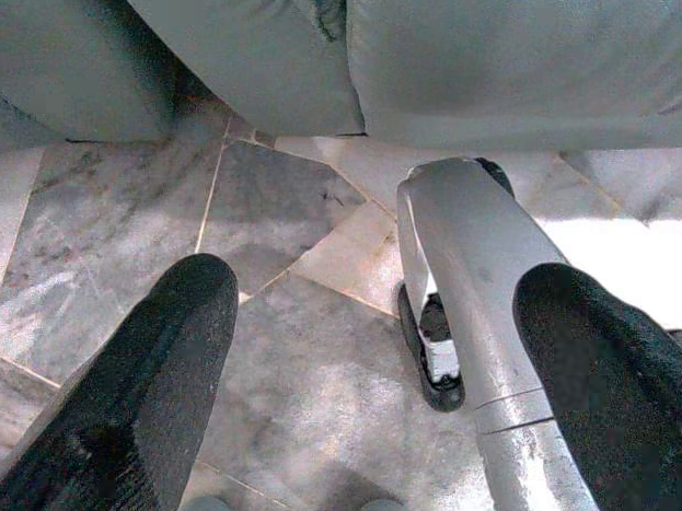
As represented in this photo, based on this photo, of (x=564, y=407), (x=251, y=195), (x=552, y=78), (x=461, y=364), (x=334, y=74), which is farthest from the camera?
(x=251, y=195)

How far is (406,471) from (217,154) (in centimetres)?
55.1

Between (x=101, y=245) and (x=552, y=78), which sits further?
(x=101, y=245)

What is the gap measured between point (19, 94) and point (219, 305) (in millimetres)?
595

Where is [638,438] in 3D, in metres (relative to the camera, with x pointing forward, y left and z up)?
(0.063, -0.044, -0.027)

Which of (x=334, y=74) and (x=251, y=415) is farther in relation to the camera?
(x=251, y=415)

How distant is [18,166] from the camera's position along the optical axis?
728mm

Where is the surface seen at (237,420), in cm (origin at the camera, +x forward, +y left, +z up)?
(62.9, 14.8, -23.7)

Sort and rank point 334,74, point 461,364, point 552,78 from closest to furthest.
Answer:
point 461,364
point 552,78
point 334,74

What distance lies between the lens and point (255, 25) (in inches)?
14.28

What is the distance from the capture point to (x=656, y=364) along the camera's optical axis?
63mm

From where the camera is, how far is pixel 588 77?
31.4 centimetres

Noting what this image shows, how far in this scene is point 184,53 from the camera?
17.41 inches

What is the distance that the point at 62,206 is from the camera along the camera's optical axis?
2.336 ft

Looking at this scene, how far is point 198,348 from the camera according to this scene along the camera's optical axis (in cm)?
7.9

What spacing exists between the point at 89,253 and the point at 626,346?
2.525 ft

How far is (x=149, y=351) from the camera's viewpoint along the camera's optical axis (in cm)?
6.6

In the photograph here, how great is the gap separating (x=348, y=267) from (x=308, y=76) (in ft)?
0.96

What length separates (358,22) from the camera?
12.14 inches

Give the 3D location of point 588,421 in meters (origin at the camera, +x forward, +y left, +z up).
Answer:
(0.076, -0.044, -0.029)

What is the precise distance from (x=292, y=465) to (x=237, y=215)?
14.80 inches

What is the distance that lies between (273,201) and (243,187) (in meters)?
0.05

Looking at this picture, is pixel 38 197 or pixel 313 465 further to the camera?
pixel 38 197
